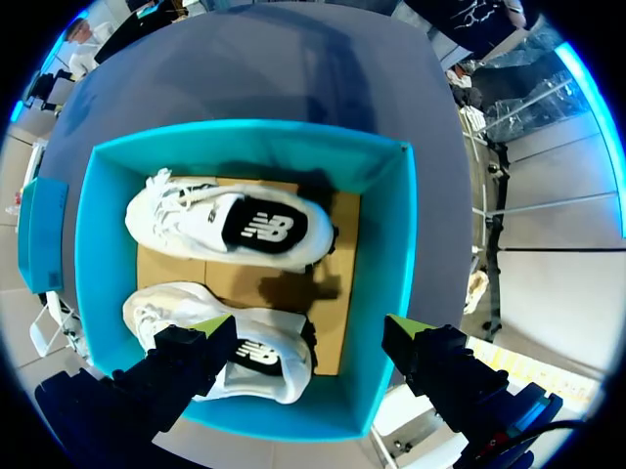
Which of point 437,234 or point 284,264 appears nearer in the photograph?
point 284,264

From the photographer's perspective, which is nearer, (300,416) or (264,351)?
(300,416)

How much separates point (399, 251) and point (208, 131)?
19.3 cm

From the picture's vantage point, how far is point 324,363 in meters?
0.273

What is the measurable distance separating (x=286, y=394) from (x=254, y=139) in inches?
9.38

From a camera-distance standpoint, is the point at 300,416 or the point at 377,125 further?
the point at 377,125

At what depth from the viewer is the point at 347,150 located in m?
0.170

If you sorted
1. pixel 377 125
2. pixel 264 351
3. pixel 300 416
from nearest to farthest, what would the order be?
pixel 300 416 < pixel 264 351 < pixel 377 125

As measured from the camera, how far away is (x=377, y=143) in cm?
15.0

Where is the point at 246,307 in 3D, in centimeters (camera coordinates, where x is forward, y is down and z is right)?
(27.0, 9.6, -9.0)

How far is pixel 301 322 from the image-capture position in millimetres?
256

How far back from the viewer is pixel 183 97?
27.5 centimetres

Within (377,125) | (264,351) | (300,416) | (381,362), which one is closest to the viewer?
(381,362)

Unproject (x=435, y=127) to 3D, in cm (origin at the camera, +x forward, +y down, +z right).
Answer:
(30.7, -21.8, 24.3)

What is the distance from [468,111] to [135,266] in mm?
2152

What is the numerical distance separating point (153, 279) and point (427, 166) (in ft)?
1.638

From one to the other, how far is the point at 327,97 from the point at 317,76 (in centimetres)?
5.8

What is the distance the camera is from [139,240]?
0.680 ft

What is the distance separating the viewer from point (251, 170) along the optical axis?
0.789ft

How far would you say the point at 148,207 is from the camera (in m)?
0.191

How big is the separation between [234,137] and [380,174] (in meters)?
0.152

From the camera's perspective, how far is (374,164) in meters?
0.189

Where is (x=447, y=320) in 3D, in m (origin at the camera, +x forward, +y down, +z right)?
(0.299, 0.151, 0.250)
